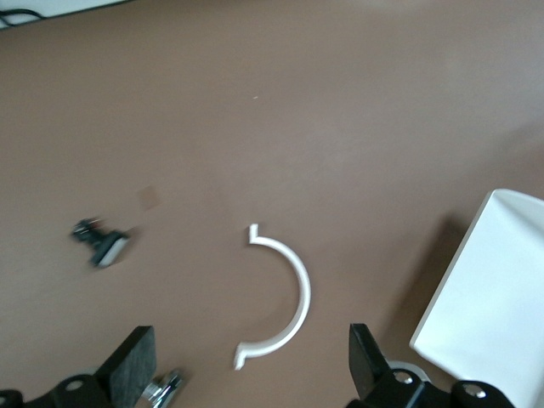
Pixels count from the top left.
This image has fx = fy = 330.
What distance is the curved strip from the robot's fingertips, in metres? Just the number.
0.315

